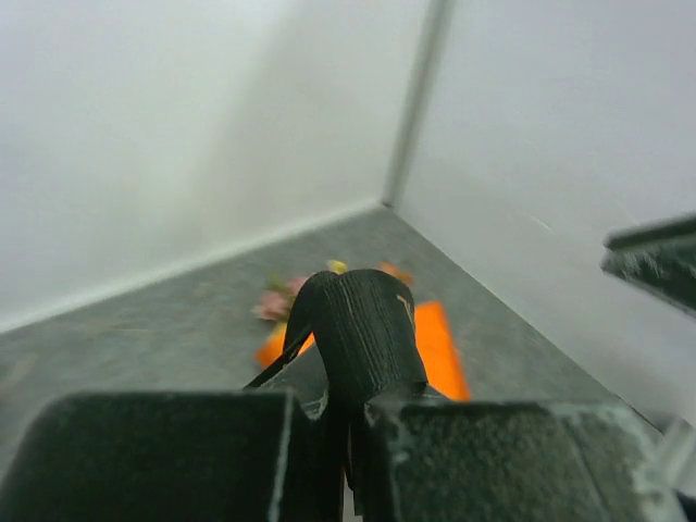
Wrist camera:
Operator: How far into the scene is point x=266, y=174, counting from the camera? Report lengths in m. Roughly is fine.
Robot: About 0.81 metres
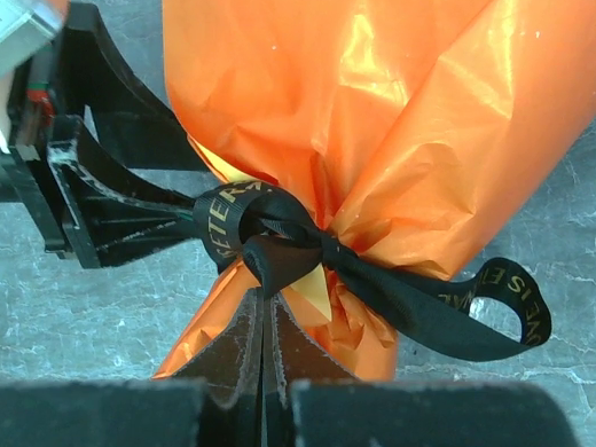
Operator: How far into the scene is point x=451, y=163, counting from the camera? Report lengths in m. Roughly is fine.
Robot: About 0.16 metres
